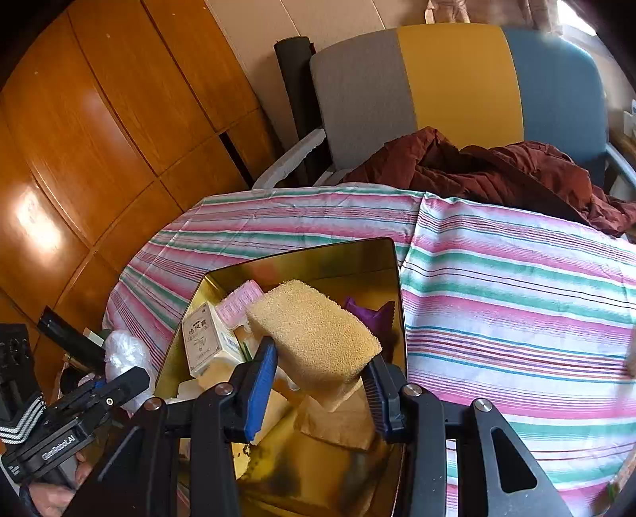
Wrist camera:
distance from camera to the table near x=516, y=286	20.4 centimetres
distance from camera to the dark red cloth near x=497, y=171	32.5 centimetres
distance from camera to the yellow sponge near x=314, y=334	10.6 centimetres
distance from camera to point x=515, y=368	15.9 centimetres
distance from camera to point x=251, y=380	8.3 centimetres
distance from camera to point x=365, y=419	15.4 centimetres
